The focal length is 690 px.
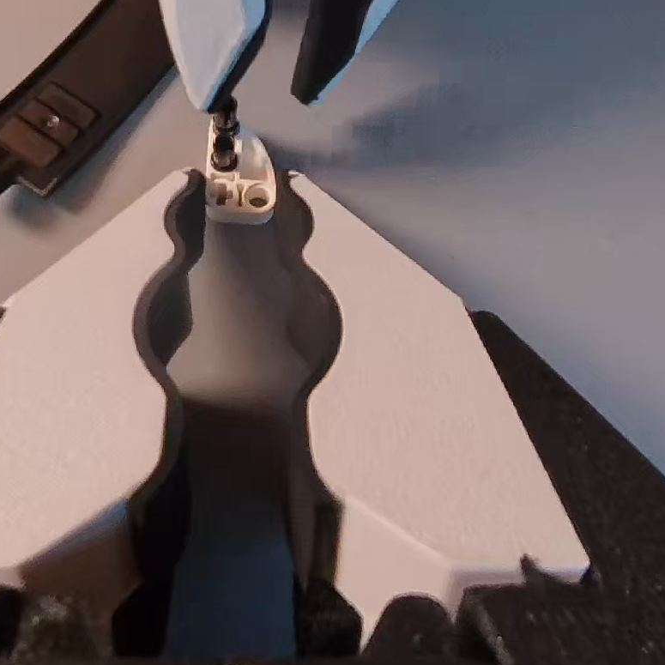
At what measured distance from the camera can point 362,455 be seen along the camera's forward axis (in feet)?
0.26

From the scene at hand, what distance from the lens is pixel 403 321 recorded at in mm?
97

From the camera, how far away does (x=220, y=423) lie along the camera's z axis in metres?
0.14

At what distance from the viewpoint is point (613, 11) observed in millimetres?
179

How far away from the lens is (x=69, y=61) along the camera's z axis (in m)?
0.15

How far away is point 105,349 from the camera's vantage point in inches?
3.38

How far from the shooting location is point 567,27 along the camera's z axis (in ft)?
0.58

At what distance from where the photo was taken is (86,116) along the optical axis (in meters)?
0.15
